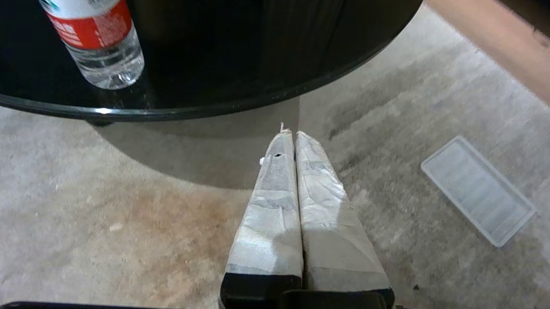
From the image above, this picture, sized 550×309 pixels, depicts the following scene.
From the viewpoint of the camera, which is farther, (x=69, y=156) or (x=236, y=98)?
(x=69, y=156)

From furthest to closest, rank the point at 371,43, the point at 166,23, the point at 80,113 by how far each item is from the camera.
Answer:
the point at 371,43, the point at 166,23, the point at 80,113

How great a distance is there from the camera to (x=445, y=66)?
1070 millimetres

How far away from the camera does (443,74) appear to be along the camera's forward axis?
104.8 centimetres

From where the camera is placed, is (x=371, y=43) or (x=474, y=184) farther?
(x=474, y=184)

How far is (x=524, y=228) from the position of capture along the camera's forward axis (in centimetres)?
82.4

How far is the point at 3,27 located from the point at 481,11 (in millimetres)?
1507

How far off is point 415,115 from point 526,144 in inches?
13.67

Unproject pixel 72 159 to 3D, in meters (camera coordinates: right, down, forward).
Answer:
(-0.491, 0.012, 0.732)

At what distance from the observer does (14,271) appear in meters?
0.610

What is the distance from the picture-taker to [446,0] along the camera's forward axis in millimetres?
1259

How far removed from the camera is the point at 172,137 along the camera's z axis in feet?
2.613

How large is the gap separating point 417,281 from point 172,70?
69.3cm

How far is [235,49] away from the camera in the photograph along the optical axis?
1.260 ft

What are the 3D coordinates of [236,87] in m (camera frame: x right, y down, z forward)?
(-0.044, -0.076, 0.354)

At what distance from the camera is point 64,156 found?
732 mm

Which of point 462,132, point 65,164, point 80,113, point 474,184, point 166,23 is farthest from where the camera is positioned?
point 462,132

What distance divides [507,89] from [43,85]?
1.269m

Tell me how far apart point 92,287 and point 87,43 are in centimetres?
55.0

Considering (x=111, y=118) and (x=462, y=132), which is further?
(x=462, y=132)

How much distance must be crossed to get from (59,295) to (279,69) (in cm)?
62.7

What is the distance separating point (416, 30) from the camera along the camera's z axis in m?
1.135

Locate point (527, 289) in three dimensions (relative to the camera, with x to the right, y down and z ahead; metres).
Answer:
(0.594, 0.319, 0.749)
